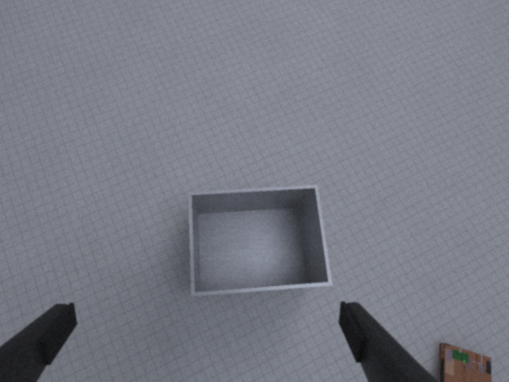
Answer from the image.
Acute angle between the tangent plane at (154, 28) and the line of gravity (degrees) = 90
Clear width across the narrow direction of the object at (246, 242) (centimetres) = 7.9
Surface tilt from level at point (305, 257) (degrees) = 88
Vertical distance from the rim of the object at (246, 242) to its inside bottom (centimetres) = 7.6
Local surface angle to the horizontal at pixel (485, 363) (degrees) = 9
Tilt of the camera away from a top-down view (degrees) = 17
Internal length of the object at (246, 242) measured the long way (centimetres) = 10.7
